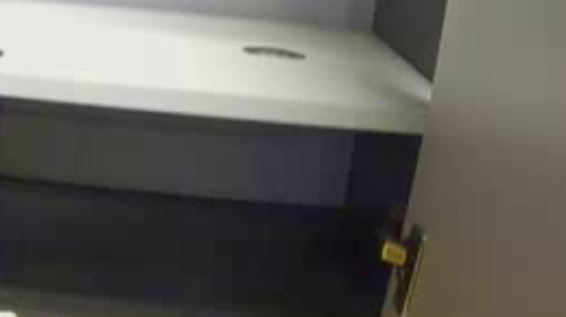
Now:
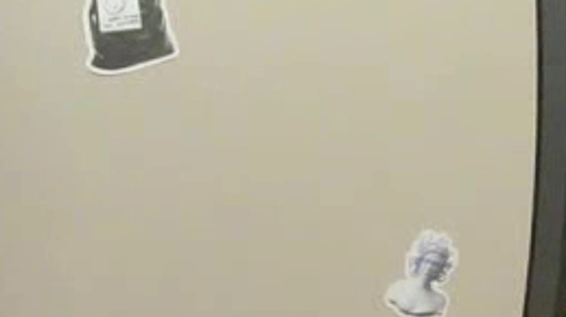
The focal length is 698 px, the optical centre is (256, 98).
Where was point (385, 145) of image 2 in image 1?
moved
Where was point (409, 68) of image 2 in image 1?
moved
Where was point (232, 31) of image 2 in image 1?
moved
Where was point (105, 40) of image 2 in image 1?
moved
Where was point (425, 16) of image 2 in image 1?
moved
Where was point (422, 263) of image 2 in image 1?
moved
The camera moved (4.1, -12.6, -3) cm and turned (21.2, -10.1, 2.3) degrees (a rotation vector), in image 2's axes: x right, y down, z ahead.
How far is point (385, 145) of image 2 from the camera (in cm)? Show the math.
Match in image 1: it moved, so can't triangulate
Estimated depth ≈ 33.6 cm
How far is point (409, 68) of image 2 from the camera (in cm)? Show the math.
Match in image 1: it moved, so can't triangulate
Estimated depth ≈ 34.1 cm
